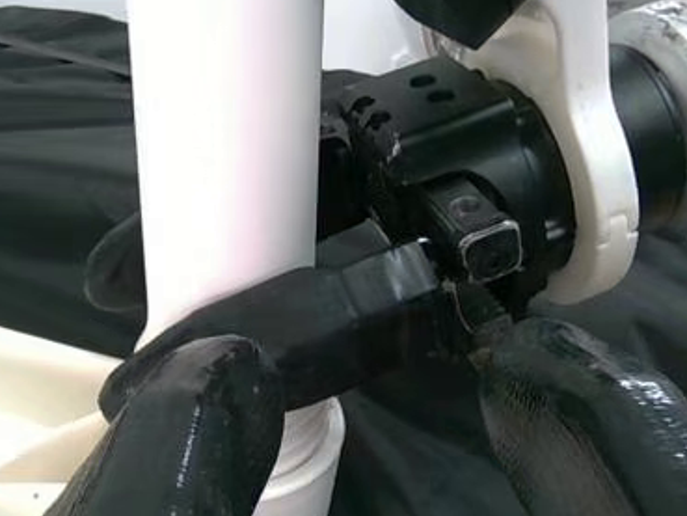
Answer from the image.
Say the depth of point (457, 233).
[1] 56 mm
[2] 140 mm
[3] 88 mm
2
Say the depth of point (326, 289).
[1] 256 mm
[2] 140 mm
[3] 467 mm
2
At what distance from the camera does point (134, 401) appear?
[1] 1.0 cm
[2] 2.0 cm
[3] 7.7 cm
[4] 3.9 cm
3
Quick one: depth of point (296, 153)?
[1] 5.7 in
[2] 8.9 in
1
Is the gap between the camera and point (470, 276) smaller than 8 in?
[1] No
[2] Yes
2
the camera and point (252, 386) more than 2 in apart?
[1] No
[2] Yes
2
